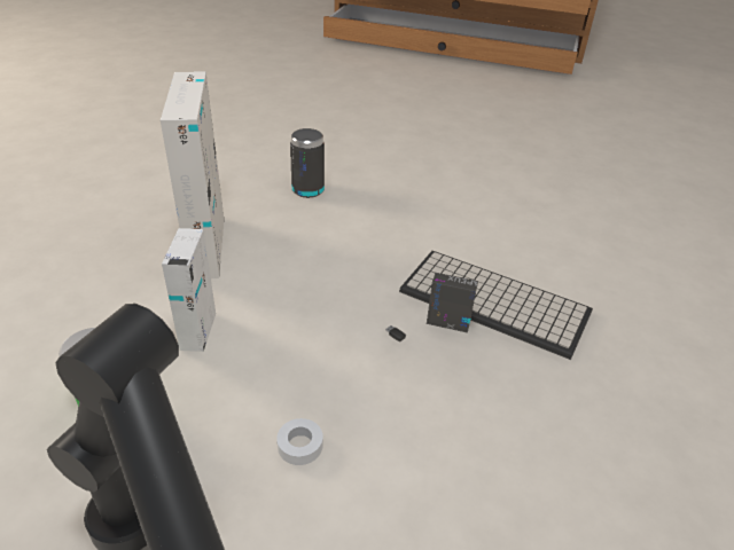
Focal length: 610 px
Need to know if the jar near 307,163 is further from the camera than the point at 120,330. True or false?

True

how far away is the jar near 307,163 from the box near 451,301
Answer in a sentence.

The segment joining the box near 451,301 and the jar near 307,163 has a length of 0.458 m.

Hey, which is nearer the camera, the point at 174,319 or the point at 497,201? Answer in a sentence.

Looking at the point at 174,319 and the point at 497,201, what sits nearer the lens is the point at 174,319.

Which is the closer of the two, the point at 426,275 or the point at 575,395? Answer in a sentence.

Between the point at 426,275 and the point at 575,395, the lens is nearest to the point at 575,395.

